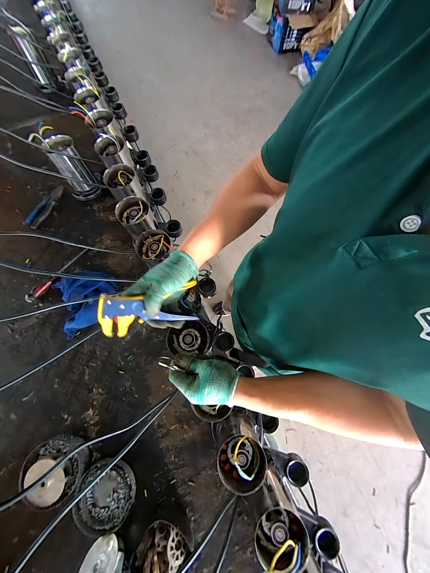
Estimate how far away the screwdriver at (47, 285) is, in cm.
62.0
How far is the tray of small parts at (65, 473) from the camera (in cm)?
46.7
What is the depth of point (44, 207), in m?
0.69
